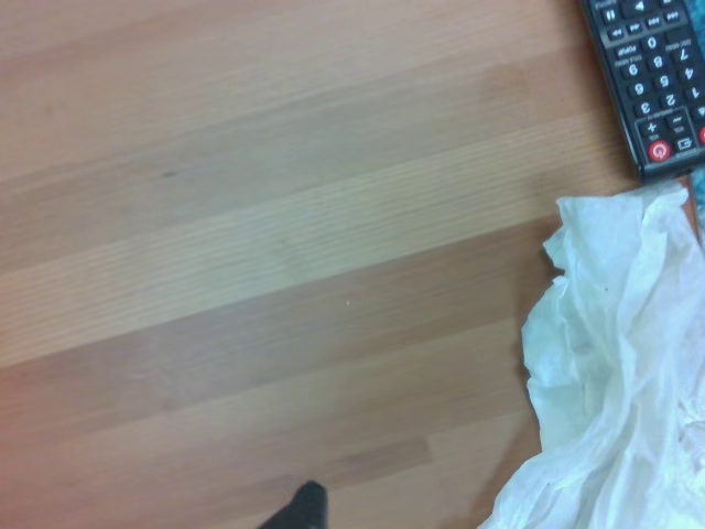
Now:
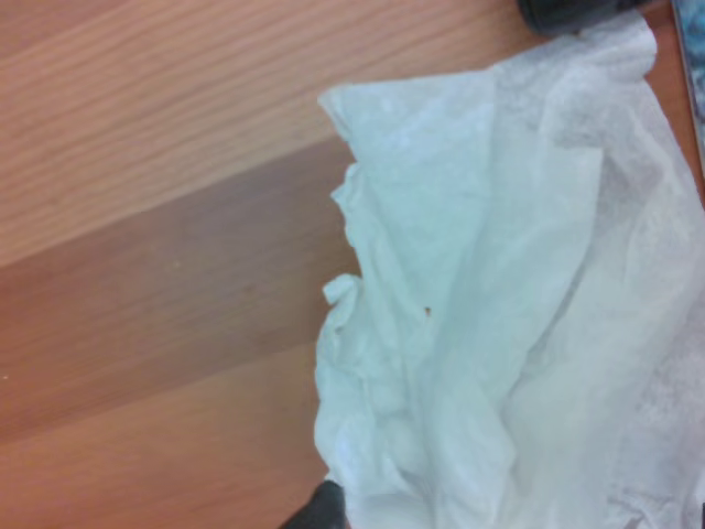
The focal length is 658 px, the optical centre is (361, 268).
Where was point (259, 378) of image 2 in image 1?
[478, 357]
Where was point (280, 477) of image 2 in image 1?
[484, 408]
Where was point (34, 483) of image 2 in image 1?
[356, 406]
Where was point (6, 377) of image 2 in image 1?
[350, 349]
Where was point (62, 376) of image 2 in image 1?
[380, 350]
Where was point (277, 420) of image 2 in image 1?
[485, 379]
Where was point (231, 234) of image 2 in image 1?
[473, 287]
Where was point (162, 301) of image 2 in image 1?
[436, 316]
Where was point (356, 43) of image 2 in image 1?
[538, 209]
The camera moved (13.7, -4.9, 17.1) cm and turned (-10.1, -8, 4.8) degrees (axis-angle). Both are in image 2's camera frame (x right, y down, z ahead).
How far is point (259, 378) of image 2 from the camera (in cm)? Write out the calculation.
In image 1: (478, 357)
Lens distortion: small
Corrected for the turn = (478, 357) rotated by (10.1, 8, -4.8) degrees = (577, 227)
Parallax in x = 577 - 259 = 318 px
Pixels from centre = 577 - 361 = 216 px
Depth = (focal length * move right - pixels from centre * move ahead) / parallax = (658 * 13.7 - 216 * 17.1) / 318 = (9014.6 - 3693.6) / 318 = 5321 / 318 = 16.7 cm
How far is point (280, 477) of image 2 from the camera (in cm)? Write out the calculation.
In image 1: (484, 408)
Lens distortion: small
Corrected for the turn = (484, 408) rotated by (10.1, 8, -4.8) degrees = (586, 278)
Parallax in x = 586 - 280 = 306 px
Pixels from centre = 586 - 361 = 225 px
Depth = (focal length * move right - pixels from centre * move ahead) / parallax = (658 * 13.7 - 225 * 17.1) / 306 = (9014.6 - 3847.5) / 306 = 5167.1 / 306 = 16.9 cm
